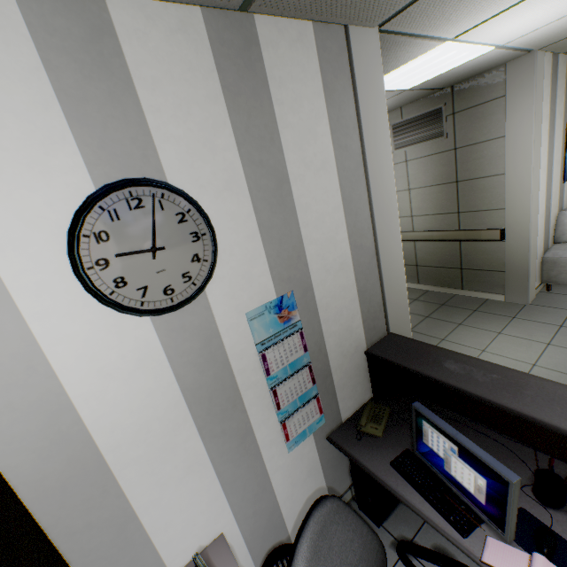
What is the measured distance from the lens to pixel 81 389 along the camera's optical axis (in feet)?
3.87

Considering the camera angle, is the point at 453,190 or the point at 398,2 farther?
the point at 453,190

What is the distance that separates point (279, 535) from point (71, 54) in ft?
9.23

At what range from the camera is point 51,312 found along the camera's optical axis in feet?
3.58

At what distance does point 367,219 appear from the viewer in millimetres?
2049

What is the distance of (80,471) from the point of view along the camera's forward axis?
1.21m

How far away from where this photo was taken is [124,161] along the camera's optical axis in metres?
1.16

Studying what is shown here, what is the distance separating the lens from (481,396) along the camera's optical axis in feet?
4.97

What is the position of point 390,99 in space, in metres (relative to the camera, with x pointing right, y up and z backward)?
(1.49, 2.57, -3.96)

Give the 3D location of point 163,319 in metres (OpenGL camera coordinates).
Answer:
(-0.56, -0.17, -1.33)

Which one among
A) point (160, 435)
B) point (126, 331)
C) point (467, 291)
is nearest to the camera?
point (126, 331)

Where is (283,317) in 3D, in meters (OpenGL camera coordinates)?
(0.00, -0.21, -1.72)

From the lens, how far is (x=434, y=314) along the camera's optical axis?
4.66 metres

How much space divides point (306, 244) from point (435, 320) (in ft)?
12.0

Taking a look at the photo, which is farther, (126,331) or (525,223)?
(525,223)

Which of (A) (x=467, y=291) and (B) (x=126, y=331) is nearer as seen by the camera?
(B) (x=126, y=331)

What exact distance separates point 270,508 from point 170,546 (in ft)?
2.09

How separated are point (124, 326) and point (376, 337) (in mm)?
1797

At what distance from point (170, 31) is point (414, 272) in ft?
18.1

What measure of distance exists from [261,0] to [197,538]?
2.75 m

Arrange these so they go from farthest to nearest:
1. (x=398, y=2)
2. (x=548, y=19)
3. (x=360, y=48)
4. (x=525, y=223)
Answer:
(x=525, y=223), (x=548, y=19), (x=360, y=48), (x=398, y=2)

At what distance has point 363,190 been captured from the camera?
6.53ft

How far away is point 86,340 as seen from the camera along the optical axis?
1.17 m
